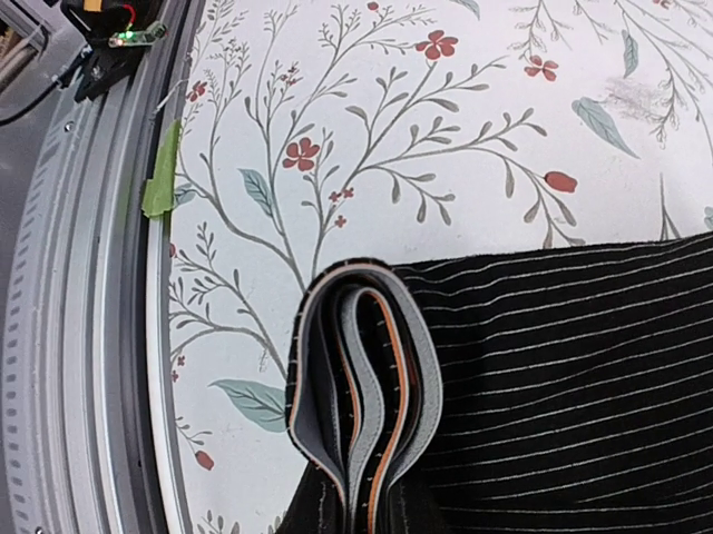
If paper is unrolled rightward across the image from beyond both, which of the underwear at (526, 392) or the green tape strip at (157, 205) vanishes under it second?
the underwear

If you kept only the pixel columns with index above width / 2, would the underwear at (526, 392) still be visible?
yes

To blur out the green tape strip at (157, 205) for privacy, which half of the image can stay sharp, right or left?
right

